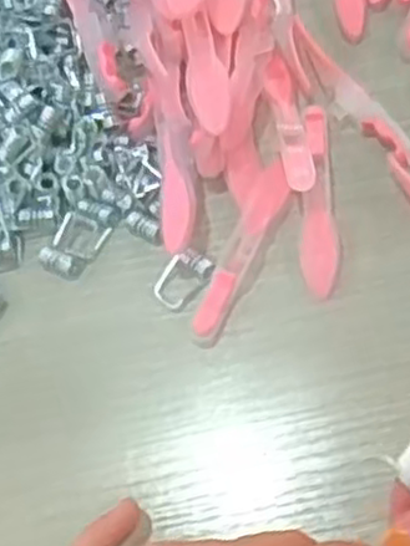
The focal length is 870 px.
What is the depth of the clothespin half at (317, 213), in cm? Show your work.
Endpoints: (320, 107), (319, 299)
True size: about 7.2 cm
Apparent size = sqrt((320 - 319)^2 + (299 - 107)^2) = 192 px
Depth = focal length * true size / apparent size = 870 * 7.2 / 192 = 32.6 cm
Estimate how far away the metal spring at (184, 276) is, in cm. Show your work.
Endpoints: (202, 253), (165, 308)
True size: about 2.4 cm
Apparent size = sqrt((202 - 165)^2 + (308 - 253)^2) = 66 px
Depth = focal length * true size / apparent size = 870 * 2.4 / 66 = 31.6 cm
